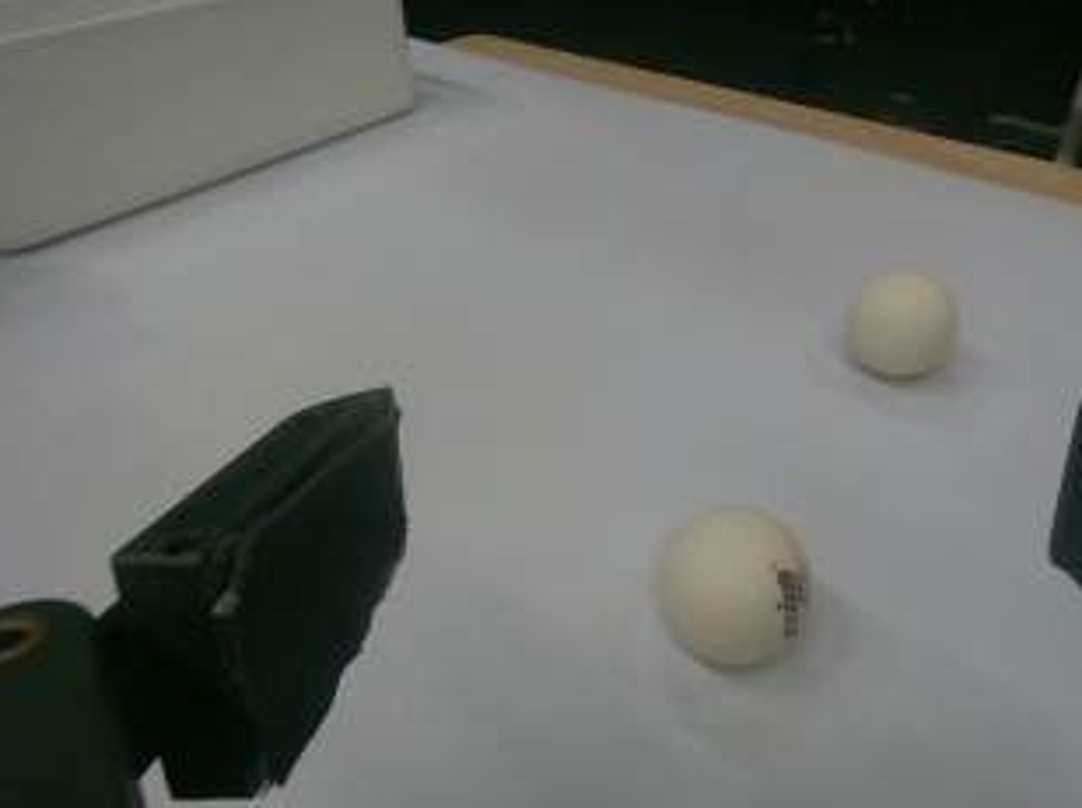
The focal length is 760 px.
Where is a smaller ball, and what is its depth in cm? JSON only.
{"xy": [901, 320], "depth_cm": 27.1}
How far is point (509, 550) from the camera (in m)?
0.234
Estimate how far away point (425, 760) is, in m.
0.185
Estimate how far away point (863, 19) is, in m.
1.999
